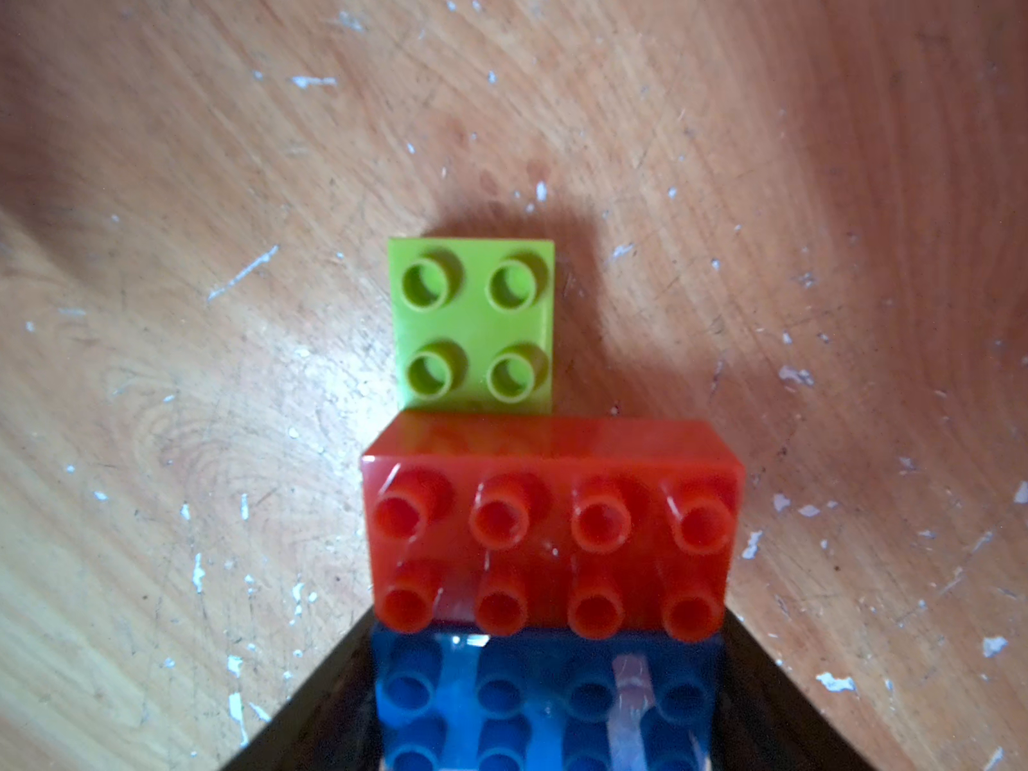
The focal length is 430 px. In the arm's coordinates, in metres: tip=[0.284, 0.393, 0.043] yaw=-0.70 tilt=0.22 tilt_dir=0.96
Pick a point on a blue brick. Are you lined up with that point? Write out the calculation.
Blue brick: pixel (541, 700)
Spot straight below the gripper: (550, 623)
Error right in the image ≈ -0.001 m
Error up in the image ≈ 0.002 m
Image right, in the arm's axes = (cos(yaw), sin(yaw)) = (cos(-0.70), sin(-0.70)) = (0.765, -0.644)
Image up, in the arm's axes = (-sin(yaw), cos(yaw)) = (0.644, 0.765)
Move = error right × image right + error up × image up = -0.001 × (0.765, -0.644) + 0.002 × (0.644, 0.765) = (0.001, 0.002) m
New position = tip + move = (0.284, 0.393) + (0.001, 0.002) = (0.285, 0.395) m
Distance to move = √(0.001² + 0.002²) = 0.002 m
Lined up (within 0.02 m)? 0.002 < 0.02, so yes
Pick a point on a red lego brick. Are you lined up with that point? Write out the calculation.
Red lego brick: pixel (532, 552)
Spot straight below the gripper: (550, 623)
Error right in the image ≈ -0.003 m
Error up in the image ≈ 0.028 m
Image right, in the arm's axes = (cos(yaw), sin(yaw)) = (cos(-0.70), sin(-0.70)) = (0.765, -0.644)
Image up, in the arm's axes = (-sin(yaw), cos(yaw)) = (0.644, 0.765)
Move = error right × image right + error up × image up = -0.003 × (0.765, -0.644) + 0.028 × (0.644, 0.765) = (0.016, 0.023) m
New position = tip + move = (0.284, 0.393) + (0.016, 0.023) = (0.300, 0.416) m
Distance to move = √(0.016² + 0.023²) = 0.028 m
Lined up (within 0.02 m)? 0.028 ≥ 0.02, so no
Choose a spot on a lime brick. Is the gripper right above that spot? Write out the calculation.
Lime brick: pixel (472, 287)
Spot straight below the gripper: (550, 623)
Error right in the image ≈ -0.015 m
Error up in the image ≈ 0.067 m
Image right, in the arm's axes = (cos(yaw), sin(yaw)) = (cos(-0.70), sin(-0.70)) = (0.765, -0.644)
Image up, in the arm's axes = (-sin(yaw), cos(yaw)) = (0.644, 0.765)
Move = error right × image right + error up × image up = -0.015 × (0.765, -0.644) + 0.067 × (0.644, 0.765) = (0.032, 0.061) m
New position = tip + move = (0.284, 0.393) + (0.032, 0.061) = (0.316, 0.454) m
Distance to move = √(0.032² + 0.061²) = 0.069 m
Lined up (within 0.02 m)? 0.069 ≥ 0.02, so no
